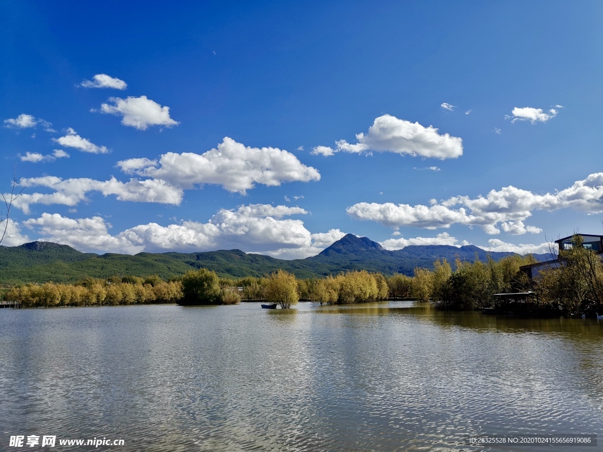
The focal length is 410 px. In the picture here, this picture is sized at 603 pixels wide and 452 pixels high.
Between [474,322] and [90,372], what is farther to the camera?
[474,322]

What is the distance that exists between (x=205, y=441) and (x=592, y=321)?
144 ft

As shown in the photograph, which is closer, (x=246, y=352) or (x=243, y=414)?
(x=243, y=414)

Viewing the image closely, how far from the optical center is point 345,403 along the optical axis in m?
13.8

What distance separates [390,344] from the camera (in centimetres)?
2777

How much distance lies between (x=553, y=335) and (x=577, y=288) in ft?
71.0

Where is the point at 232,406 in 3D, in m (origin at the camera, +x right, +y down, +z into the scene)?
(-2.33, 6.13, 13.81)

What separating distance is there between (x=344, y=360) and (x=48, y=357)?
59.2 ft

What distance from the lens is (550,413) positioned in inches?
482

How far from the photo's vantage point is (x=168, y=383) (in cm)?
1731

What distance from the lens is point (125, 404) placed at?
14273mm

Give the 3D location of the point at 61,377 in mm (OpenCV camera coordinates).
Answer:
(-11110, 7021, 18844)

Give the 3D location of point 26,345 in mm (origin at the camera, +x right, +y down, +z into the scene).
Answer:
(-20906, 9100, 30906)

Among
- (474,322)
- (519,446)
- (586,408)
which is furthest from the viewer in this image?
(474,322)

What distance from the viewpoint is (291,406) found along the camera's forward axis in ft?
44.8

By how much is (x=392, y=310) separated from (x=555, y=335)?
133 feet

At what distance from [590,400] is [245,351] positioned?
59.8 ft

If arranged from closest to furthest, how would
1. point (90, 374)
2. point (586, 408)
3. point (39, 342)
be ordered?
point (586, 408)
point (90, 374)
point (39, 342)

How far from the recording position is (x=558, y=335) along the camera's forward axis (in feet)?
98.4

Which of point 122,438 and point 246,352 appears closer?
point 122,438

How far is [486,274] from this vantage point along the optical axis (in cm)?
6869

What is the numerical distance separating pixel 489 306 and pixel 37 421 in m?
66.2

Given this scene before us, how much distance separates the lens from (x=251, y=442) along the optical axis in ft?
34.4
